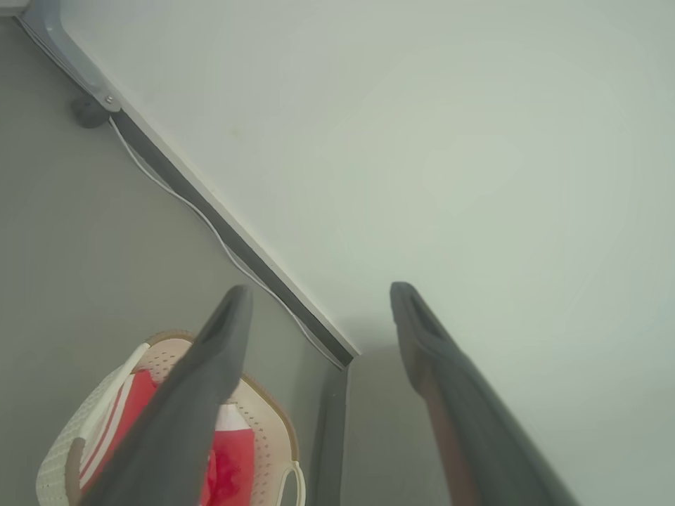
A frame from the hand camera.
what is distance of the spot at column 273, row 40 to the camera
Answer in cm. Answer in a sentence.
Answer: The depth is 61.1 cm.
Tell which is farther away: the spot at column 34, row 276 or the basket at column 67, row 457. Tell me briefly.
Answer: The spot at column 34, row 276, by depth.
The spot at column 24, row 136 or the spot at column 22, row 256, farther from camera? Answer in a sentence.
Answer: The spot at column 24, row 136 is the more distant one.
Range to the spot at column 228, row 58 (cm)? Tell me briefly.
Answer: Around 63.6 cm.
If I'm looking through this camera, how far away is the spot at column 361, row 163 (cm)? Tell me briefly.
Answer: Roughly 71.8 cm from the viewpoint.
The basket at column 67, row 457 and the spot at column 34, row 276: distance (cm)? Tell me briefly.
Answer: Around 30.9 cm, point to point.
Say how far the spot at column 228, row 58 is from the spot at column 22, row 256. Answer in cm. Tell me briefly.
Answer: Around 47.4 cm, point to point.
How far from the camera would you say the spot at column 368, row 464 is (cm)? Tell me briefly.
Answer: 61.7 cm from the camera.
